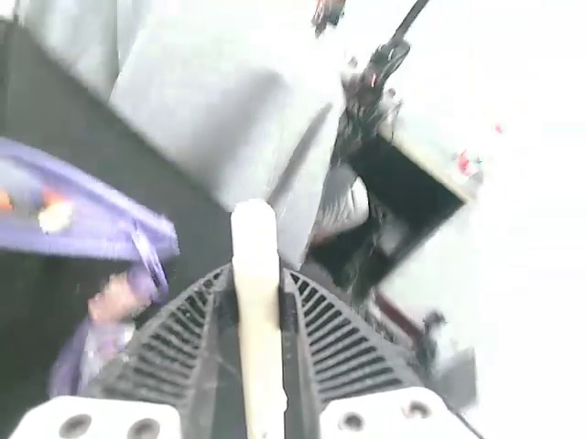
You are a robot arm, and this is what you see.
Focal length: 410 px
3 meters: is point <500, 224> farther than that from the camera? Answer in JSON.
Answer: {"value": false}
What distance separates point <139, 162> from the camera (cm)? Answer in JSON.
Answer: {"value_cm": 49.7}
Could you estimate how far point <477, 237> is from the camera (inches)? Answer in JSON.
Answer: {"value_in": 56.4}
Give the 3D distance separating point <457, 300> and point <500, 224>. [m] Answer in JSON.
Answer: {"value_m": 0.291}
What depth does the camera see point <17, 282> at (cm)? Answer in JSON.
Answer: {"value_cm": 31.9}
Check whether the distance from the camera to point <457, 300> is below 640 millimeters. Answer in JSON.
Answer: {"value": false}
